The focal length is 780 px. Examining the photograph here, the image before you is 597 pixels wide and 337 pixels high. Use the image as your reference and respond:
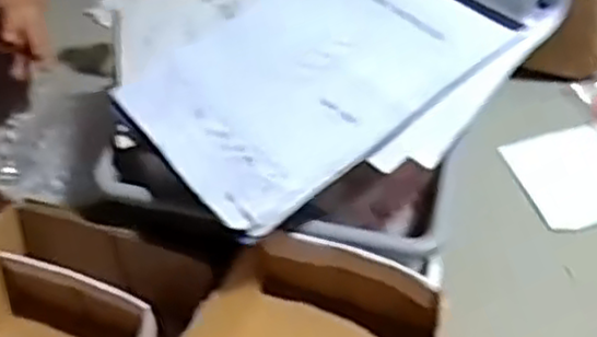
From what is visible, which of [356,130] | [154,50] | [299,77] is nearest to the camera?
[356,130]

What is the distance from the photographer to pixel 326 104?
1.974 ft

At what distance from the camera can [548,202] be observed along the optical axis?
768 mm

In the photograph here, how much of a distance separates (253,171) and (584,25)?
46.2 cm

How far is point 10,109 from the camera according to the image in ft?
3.096

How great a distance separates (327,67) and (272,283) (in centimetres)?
18.2

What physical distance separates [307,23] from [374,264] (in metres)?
0.229

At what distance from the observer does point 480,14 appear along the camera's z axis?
0.628 meters

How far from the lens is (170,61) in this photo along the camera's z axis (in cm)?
68.6

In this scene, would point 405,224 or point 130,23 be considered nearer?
point 405,224

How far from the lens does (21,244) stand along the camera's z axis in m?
0.689

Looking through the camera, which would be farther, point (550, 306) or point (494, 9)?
point (550, 306)

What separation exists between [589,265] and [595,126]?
7.35 inches

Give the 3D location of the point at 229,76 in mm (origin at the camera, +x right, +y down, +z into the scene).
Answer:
(-59, -78, 655)

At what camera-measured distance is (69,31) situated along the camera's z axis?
109.3 centimetres

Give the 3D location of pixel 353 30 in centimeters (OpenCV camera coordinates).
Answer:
(4.7, -11.8, 65.9)

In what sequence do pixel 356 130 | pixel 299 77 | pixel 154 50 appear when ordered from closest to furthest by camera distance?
1. pixel 356 130
2. pixel 299 77
3. pixel 154 50

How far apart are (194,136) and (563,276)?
35.9 cm

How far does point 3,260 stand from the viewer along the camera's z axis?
2.196 feet

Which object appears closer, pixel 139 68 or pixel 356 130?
pixel 356 130

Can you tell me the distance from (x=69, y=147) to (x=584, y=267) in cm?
55.3

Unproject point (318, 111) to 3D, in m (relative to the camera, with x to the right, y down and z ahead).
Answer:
(0.016, -0.044, 0.598)

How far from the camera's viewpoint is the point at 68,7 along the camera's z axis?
3.687 ft
